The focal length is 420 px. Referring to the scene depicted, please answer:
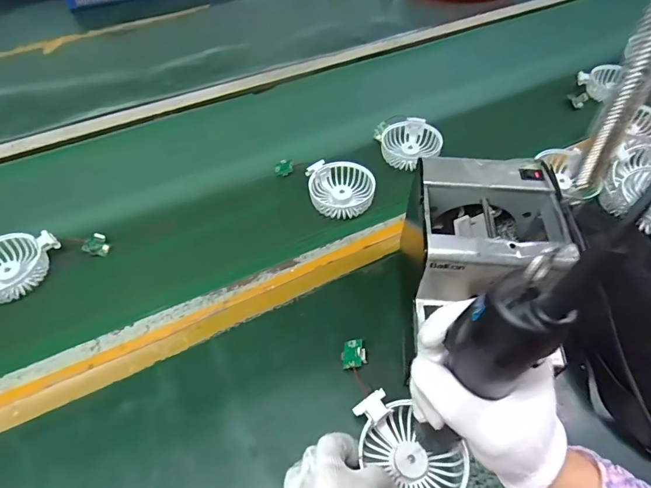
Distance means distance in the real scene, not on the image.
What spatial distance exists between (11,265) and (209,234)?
0.239 metres

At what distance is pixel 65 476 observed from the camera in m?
0.384

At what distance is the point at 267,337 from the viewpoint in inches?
18.06

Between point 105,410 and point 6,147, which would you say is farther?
point 6,147

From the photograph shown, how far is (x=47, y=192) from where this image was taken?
0.693 m

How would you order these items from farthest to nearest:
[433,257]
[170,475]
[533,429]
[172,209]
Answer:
[172,209] > [170,475] > [433,257] > [533,429]

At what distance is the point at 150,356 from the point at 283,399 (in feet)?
0.498

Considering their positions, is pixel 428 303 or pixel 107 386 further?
pixel 107 386

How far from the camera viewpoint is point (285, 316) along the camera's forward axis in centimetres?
47.4

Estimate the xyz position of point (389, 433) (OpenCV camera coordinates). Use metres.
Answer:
(0.058, 0.172, 0.387)

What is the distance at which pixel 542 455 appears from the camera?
245 mm

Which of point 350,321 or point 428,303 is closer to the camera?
point 428,303

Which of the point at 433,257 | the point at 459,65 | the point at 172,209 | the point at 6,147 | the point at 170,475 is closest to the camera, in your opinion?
the point at 433,257

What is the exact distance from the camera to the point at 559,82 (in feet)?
2.326

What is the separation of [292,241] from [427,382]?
1.356 feet

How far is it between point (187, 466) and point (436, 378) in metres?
0.271

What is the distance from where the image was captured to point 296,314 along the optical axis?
47.4cm

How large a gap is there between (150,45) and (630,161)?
2.973ft

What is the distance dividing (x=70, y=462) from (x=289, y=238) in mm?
366

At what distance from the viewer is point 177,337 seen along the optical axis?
0.464 metres

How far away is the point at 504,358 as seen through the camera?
21.8 centimetres

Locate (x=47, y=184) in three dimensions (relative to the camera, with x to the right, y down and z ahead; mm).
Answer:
(-452, -96, 692)

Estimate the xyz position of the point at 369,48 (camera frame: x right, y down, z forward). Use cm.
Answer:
(8.5, -38.2, 82.8)
